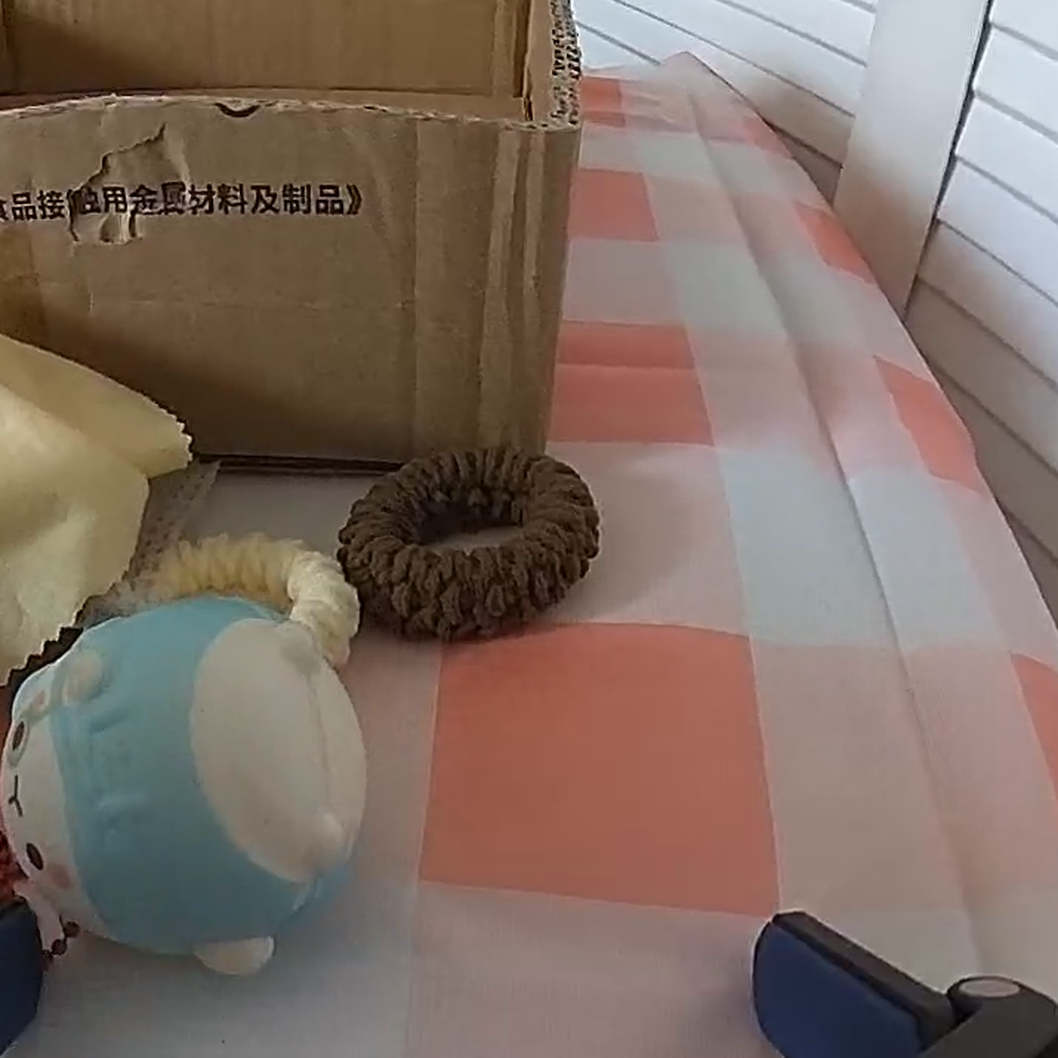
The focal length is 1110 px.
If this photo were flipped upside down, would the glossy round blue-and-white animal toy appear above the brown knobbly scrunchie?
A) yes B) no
A
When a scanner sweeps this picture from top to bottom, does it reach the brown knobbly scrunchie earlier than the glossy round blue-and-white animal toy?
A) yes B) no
A
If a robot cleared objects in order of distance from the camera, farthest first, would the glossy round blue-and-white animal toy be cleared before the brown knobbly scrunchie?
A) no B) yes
A
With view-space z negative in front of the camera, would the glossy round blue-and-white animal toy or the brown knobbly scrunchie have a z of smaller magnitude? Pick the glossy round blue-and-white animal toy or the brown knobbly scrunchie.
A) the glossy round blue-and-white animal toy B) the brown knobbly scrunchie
A
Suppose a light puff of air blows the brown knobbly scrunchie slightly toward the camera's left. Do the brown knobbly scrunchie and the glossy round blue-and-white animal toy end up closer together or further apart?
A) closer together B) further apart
A
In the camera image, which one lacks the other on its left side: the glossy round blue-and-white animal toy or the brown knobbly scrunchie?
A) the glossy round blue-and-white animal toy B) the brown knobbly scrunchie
A
